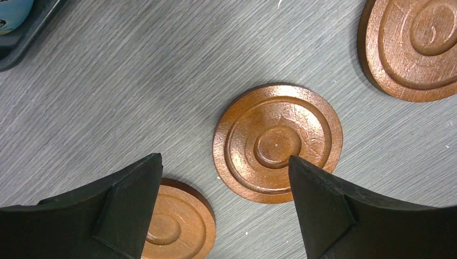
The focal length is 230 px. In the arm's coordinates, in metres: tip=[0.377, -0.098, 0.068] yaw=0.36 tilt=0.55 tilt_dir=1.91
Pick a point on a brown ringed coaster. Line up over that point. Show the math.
Brown ringed coaster: pixel (407, 37)
Where the gripper would land: (224, 136)
Offset right in the image: about 0.132 m
Offset up in the image: about 0.075 m
Image right, in the arm's axes = (cos(yaw), sin(yaw)) = (cos(0.36), sin(0.36)) = (0.936, 0.352)
Image up, in the arm's axes = (-sin(yaw), cos(yaw)) = (-0.352, 0.936)
Move = offset right * image right + offset up * image up = 0.132 * (0.936, 0.352) + 0.075 * (-0.352, 0.936) = (0.097, 0.117) m
Goal = tip + move = (0.377, -0.098) + (0.097, 0.117) = (0.474, 0.019) m
Length of the move = sqrt(0.097^2 + 0.117^2) = 0.152 m
Lined up to begin with (within 0.02 m)? 0.152 >= 0.02, so no
